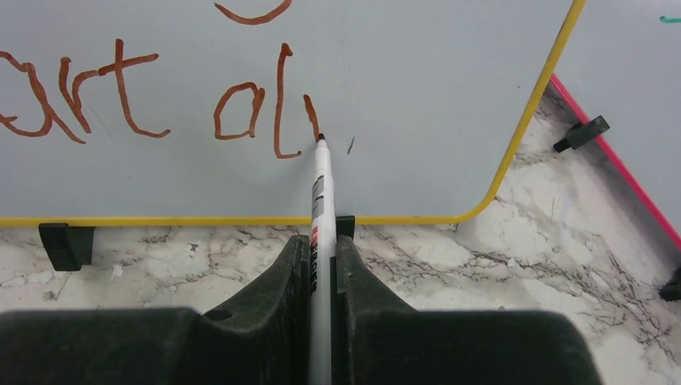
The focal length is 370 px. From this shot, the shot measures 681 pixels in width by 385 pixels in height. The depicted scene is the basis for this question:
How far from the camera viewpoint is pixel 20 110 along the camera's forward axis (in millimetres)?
164

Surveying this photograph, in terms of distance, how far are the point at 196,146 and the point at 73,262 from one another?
0.10m

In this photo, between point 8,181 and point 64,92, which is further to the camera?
point 8,181

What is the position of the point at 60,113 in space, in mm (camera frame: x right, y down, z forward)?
(-130, -37, 168)

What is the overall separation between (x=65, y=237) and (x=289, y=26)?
16.4cm

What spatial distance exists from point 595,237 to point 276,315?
32.8cm

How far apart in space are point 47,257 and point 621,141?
0.42 m

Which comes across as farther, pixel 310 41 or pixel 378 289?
pixel 310 41

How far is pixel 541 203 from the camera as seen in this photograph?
306 millimetres

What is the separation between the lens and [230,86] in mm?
176

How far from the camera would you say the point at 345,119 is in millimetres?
194

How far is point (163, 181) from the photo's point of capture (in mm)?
200

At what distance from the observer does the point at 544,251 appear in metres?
0.29

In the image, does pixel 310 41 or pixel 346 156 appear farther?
pixel 346 156

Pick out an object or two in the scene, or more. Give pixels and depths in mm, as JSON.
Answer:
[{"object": "white marker", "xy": [320, 186], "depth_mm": 165}]

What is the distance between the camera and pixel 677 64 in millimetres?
275

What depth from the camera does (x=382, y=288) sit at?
0.295ft

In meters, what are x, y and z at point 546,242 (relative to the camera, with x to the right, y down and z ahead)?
(0.167, 0.040, 0.296)
